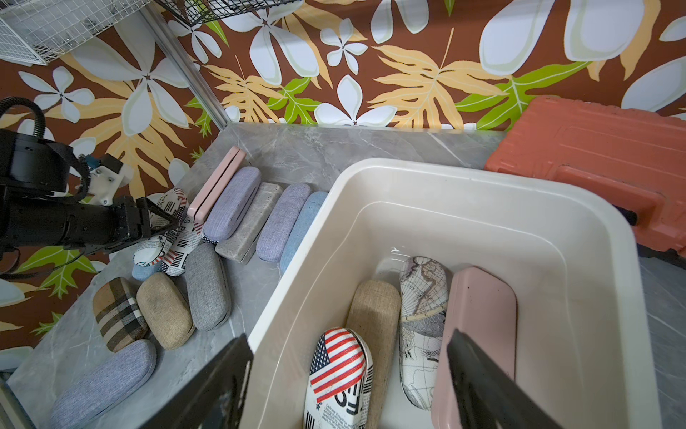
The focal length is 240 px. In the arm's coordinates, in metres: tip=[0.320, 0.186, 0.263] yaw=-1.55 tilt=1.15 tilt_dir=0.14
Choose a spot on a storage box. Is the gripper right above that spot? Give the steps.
Storage box: at (408, 167)
Where the gripper would land: (396, 396)
Offset right in the image ~ 0.047 m
Offset up in the image ~ 0.166 m
Image right, in the arm's axes = (cos(yaw), sin(yaw)) = (cos(-1.55), sin(-1.55)) = (0.021, -1.000)
Image up, in the arm's axes = (-sin(yaw), cos(yaw)) = (1.000, 0.021)
Move = offset right * image right + offset up * image up = 0.047 * (0.021, -1.000) + 0.166 * (1.000, 0.021) = (0.167, -0.044) m
New position = tip + move = (0.320, 0.186) + (0.167, -0.044) = (0.487, 0.142) m
Length of the move = sqrt(0.167**2 + (-0.044)**2) = 0.173 m
Lined up (within 0.02 m)? 0.173 >= 0.02, so no
